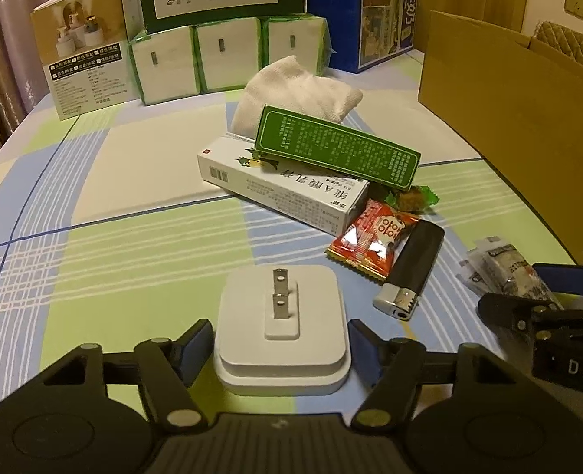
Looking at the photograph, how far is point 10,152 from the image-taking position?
0.319m

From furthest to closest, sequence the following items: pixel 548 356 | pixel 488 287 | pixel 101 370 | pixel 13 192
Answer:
1. pixel 13 192
2. pixel 488 287
3. pixel 548 356
4. pixel 101 370

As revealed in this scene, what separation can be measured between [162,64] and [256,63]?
0.393 ft

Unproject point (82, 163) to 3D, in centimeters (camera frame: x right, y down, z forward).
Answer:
(-21.9, -7.9, 28.4)

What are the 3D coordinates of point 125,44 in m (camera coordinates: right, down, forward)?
(-0.213, -0.254, 0.327)

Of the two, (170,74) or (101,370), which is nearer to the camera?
(101,370)

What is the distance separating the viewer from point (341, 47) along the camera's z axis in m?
0.424

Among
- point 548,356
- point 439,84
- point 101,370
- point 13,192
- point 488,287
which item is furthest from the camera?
point 439,84

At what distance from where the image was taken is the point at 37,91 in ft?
3.244

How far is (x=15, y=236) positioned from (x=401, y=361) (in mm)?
311

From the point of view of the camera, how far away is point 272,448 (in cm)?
5.1

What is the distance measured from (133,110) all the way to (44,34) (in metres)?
0.183

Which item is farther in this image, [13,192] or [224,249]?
[13,192]

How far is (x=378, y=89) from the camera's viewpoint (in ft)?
1.305

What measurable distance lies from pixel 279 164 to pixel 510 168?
223mm

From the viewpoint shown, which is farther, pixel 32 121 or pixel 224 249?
pixel 32 121

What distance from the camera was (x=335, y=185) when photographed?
0.213m

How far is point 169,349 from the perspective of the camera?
0.335 ft

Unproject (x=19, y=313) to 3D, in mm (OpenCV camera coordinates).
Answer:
(-191, 53, 164)

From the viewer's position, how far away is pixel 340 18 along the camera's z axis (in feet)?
1.281

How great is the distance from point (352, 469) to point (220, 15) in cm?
42.3

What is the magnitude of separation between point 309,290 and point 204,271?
79 mm

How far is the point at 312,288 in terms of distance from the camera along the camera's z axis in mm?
148
